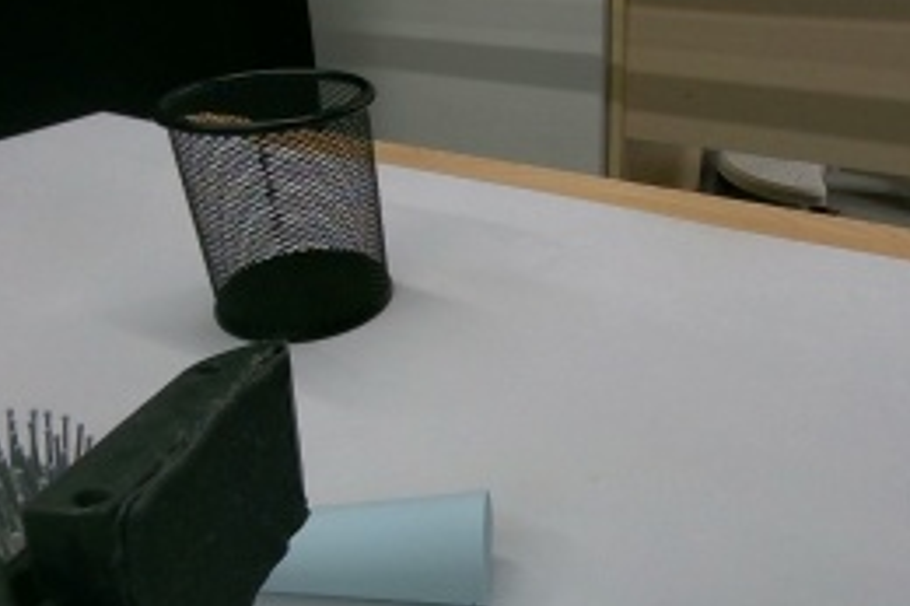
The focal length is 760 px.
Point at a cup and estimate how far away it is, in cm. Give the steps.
Position in the image: (271, 127)
Endpoints: (195, 213), (377, 196)
Size in the image = sqrt((377 - 195)**2 + (213 - 196)**2) = 183 px
Actual size ~ 7.4 cm
Depth = focal length * actual size / size in the image = 760 * 7.4 / 183 = 30.7 cm
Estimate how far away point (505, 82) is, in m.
1.62
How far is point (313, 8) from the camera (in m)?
1.78
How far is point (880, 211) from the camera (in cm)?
198.4
